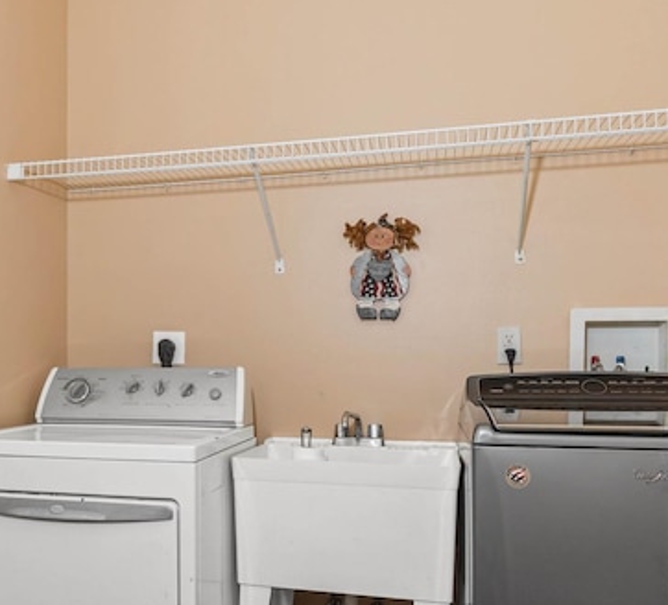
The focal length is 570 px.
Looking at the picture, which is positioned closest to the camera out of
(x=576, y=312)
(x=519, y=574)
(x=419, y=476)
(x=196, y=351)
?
(x=519, y=574)

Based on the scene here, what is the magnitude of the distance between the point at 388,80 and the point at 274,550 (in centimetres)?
150

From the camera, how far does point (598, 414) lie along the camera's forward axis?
1226 mm

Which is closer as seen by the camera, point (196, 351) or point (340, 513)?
point (340, 513)

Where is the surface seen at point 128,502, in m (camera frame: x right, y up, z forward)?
(-0.49, -0.49, 1.42)

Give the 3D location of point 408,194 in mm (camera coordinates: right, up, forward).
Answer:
(258, 341, 1912)

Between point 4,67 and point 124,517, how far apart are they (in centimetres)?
149

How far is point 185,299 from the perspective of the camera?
7.02 ft

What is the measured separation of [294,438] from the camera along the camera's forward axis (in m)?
1.93

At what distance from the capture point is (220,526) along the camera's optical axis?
151 centimetres

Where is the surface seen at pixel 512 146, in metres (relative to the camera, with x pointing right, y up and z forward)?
(0.57, 0.48, 1.80)

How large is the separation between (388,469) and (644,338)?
930mm

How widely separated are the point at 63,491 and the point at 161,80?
146cm

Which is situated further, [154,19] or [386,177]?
[154,19]

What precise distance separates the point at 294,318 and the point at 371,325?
27 centimetres

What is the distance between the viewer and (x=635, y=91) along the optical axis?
1712 mm

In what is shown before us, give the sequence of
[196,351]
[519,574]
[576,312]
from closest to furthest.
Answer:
[519,574]
[576,312]
[196,351]

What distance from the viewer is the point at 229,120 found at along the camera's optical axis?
214 centimetres

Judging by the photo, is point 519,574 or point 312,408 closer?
point 519,574

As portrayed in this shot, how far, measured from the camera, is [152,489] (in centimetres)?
141

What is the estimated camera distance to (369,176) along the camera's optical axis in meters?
1.96

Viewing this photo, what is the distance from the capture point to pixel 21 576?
59.2 inches

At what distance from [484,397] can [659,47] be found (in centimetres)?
120
